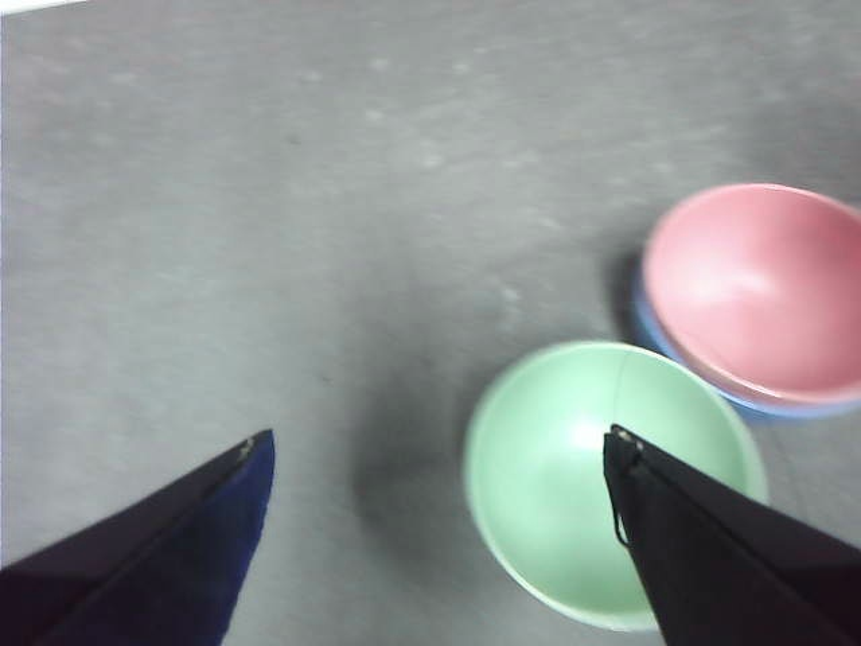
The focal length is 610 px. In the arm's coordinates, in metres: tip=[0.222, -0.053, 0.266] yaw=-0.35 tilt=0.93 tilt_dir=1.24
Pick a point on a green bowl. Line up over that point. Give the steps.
Green bowl: pixel (533, 463)
Where the gripper would land: (460, 618)
Offset right in the image ≈ 0.048 m
Offset up in the image ≈ 0.084 m
Image right, in the arm's axes = (cos(yaw), sin(yaw)) = (cos(-0.35), sin(-0.35)) = (0.939, -0.343)
Image up, in the arm's axes = (-sin(yaw), cos(yaw)) = (0.343, 0.939)
Move = offset right × image right + offset up × image up = 0.048 × (0.939, -0.343) + 0.084 × (0.343, 0.939) = (0.074, 0.062) m
Goal = tip + move = (0.222, -0.053) + (0.074, 0.062) = (0.296, 0.009) m
Distance to move = √(0.074² + 0.062²) = 0.097 m
Lined up before the move (within 0.02 m)? 0.097 ≥ 0.02, so no
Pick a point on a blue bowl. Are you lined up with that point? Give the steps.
Blue bowl: pixel (659, 342)
Where the gripper would land: (460, 618)
Offset right in the image ≈ 0.124 m
Offset up in the image ≈ 0.140 m
Image right, in the arm's axes = (cos(yaw), sin(yaw)) = (cos(-0.35), sin(-0.35)) = (0.939, -0.343)
Image up, in the arm's axes = (-sin(yaw), cos(yaw)) = (0.343, 0.939)
Move = offset right × image right + offset up × image up = 0.124 × (0.939, -0.343) + 0.140 × (0.343, 0.939) = (0.164, 0.089) m
Goal = tip + move = (0.222, -0.053) + (0.164, 0.089) = (0.386, 0.036) m
Distance to move = √(0.164² + 0.089²) = 0.187 m
Lined up (within 0.02 m)? 0.187 ≥ 0.02, so no
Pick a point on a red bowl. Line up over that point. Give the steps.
Red bowl: pixel (751, 265)
Where the gripper would land: (460, 618)
Offset right in the image ≈ 0.207 m
Offset up in the image ≈ 0.213 m
Image right, in the arm's axes = (cos(yaw), sin(yaw)) = (cos(-0.35), sin(-0.35)) = (0.939, -0.343)
Image up, in the arm's axes = (-sin(yaw), cos(yaw)) = (0.343, 0.939)
Move = offset right × image right + offset up × image up = 0.207 × (0.939, -0.343) + 0.213 × (0.343, 0.939) = (0.267, 0.129) m
Goal = tip + move = (0.222, -0.053) + (0.267, 0.129) = (0.489, 0.076) m
Distance to move = √(0.267² + 0.129²) = 0.297 m
Lined up before the move (within 0.02 m)? 0.297 ≥ 0.02, so no
